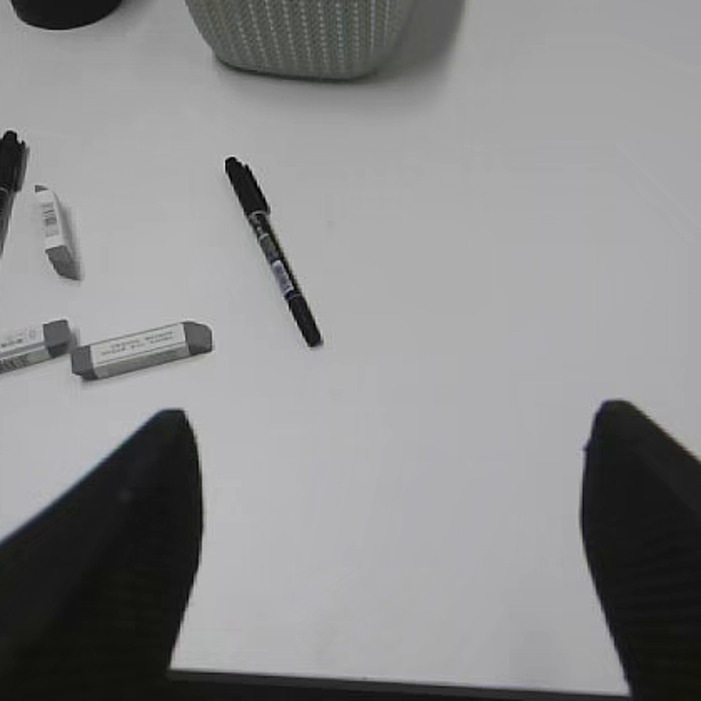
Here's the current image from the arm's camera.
**If the eraser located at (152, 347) slid straight away from the gripper, which way would it move across this image, left or right? Format: JSON**
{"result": "left"}

**If we cropped this photo down to only its left half, would the eraser still be in it? Format: JSON**
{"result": "yes"}

